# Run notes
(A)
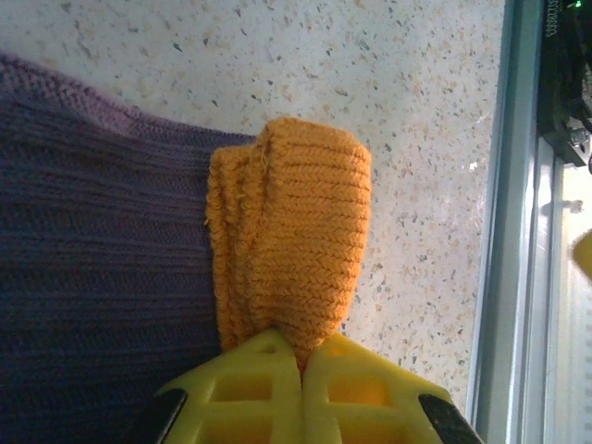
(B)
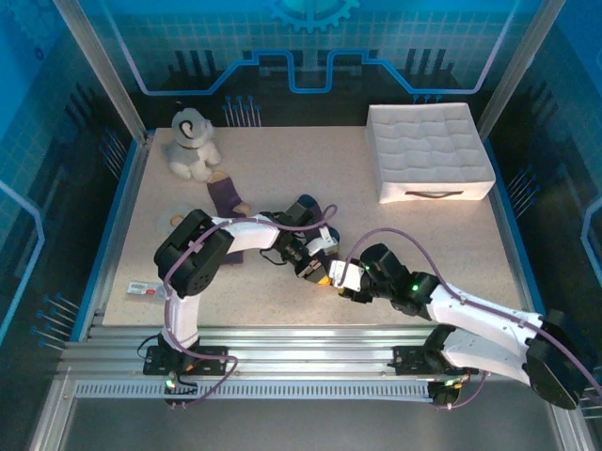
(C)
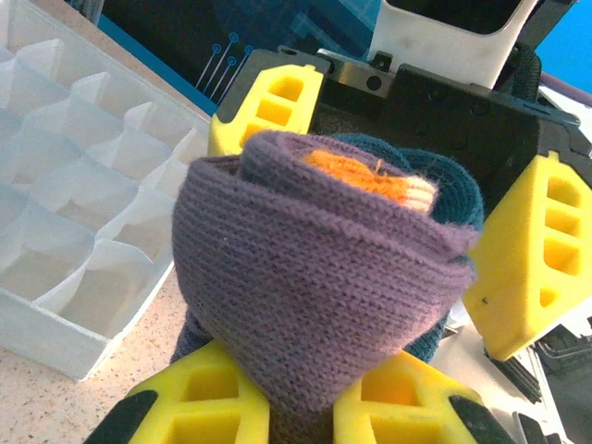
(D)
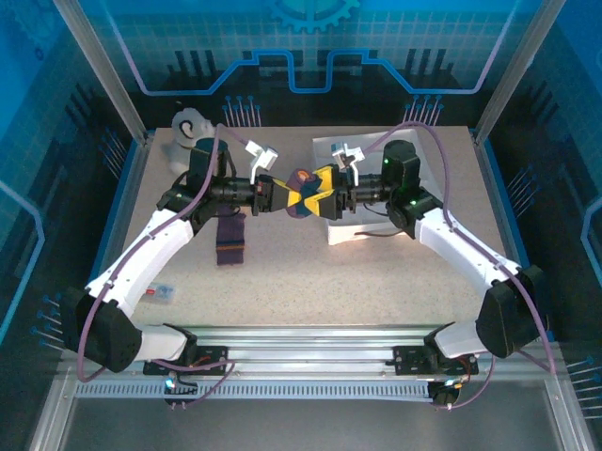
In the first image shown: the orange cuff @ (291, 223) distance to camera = 8 centimetres
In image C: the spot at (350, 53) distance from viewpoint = 65 centimetres
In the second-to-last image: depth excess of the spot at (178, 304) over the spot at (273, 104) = 31 centimetres
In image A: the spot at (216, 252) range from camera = 9 centimetres
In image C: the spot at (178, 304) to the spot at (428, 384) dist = 41 centimetres
